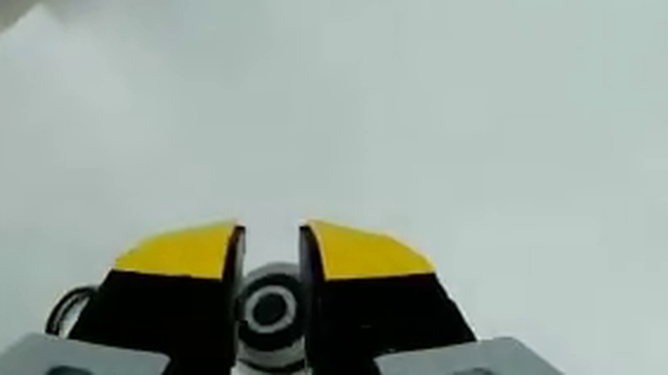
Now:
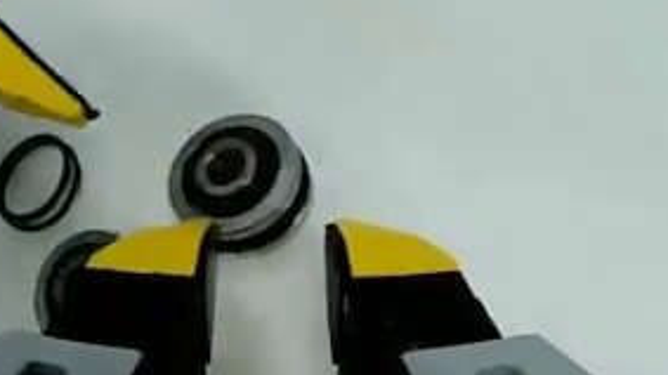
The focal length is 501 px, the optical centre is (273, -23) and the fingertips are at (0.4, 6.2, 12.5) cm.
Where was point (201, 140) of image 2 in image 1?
[242, 288]
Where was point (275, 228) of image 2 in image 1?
[303, 359]
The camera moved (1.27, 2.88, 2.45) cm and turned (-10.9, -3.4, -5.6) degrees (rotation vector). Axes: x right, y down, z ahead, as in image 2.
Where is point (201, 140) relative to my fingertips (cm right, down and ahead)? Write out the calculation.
Match in image 1: (242, 288)
Lens distortion: too large to triangulate
Depth ~ 15.2 cm
Right of the camera ~ -2.3 cm
Down from the camera ~ 5.2 cm
From the fingertips = (right, down, depth) - fingertips = (-2.3, 5.2, 15.2) - (0.4, 6.2, 12.5) = (-2.7, -1.0, 2.7) cm
Between the fingers? no
